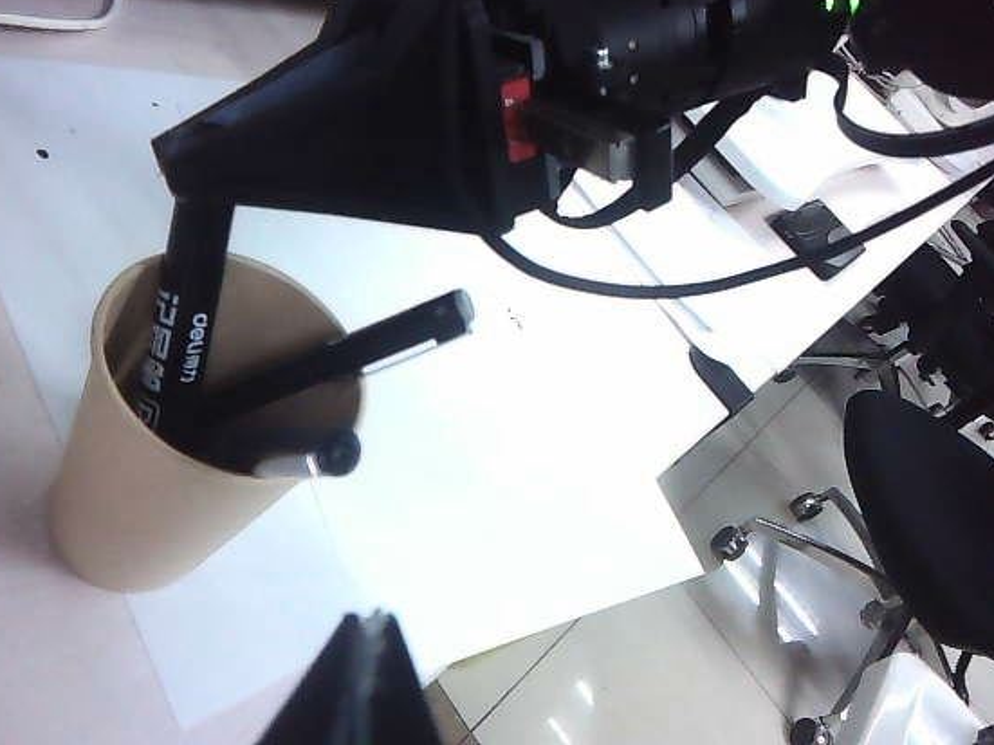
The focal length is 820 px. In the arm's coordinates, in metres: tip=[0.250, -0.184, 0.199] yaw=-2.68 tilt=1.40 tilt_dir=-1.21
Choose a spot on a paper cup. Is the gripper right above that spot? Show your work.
Paper cup: at (114, 491)
Spot straight below the gripper: below the image
Gap right in the image ~ -0.027 m
Gap up in the image ~ 0.079 m
Image right, in the arm's axes = (cos(yaw), sin(yaw)) = (cos(-2.68), sin(-2.68)) = (-0.895, -0.445)
Image up, in the arm's axes = (-sin(yaw), cos(yaw)) = (0.445, -0.895)
Move = gap right * image right + gap up * image up = -0.027 * (-0.895, -0.445) + 0.079 * (0.445, -0.895) = (0.059, -0.059) m
New position = tip + move = (0.250, -0.184) + (0.059, -0.059) = (0.309, -0.243) m
Length of the move = sqrt(0.059**2 + (-0.059)**2) = 0.083 m
Lined up (within 0.02 m)? 0.083 >= 0.02, so no
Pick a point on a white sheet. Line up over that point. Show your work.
White sheet: at (457, 473)
Spot straight below the gripper: below the image
Gap right in the image ~ 0.112 m
Gap up in the image ~ 0.187 m
Image right, in the arm's axes = (cos(yaw), sin(yaw)) = (cos(-2.68), sin(-2.68)) = (-0.895, -0.445)
Image up, in the arm's axes = (-sin(yaw), cos(yaw)) = (0.445, -0.895)
Move = gap right * image right + gap up * image up = 0.112 * (-0.895, -0.445) + 0.187 * (0.445, -0.895) = (-0.017, -0.217) m
New position = tip + move = (0.250, -0.184) + (-0.017, -0.217) = (0.233, -0.401) m
Length of the move = sqrt((-0.017)**2 + (-0.217)**2) = 0.218 m
Lined up already (within 0.02 m)? 0.218 >= 0.02, so no
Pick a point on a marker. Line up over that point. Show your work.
Marker: at (186, 321)
Spot straight below the gripper: below the image
Gap right in the image ~ -0.028 m
Gap up in the image ~ 0.114 m
Image right, in the arm's axes = (cos(yaw), sin(yaw)) = (cos(-2.68), sin(-2.68)) = (-0.895, -0.445)
Image up, in the arm's axes = (-sin(yaw), cos(yaw)) = (0.445, -0.895)
Move = gap right * image right + gap up * image up = -0.028 * (-0.895, -0.445) + 0.114 * (0.445, -0.895) = (0.076, -0.090) m
New position = tip + move = (0.250, -0.184) + (0.076, -0.090) = (0.326, -0.274) m
Length of the move = sqrt(0.076**2 + (-0.090)**2) = 0.118 m
Lined up already (within 0.02 m)? 0.118 >= 0.02, so no
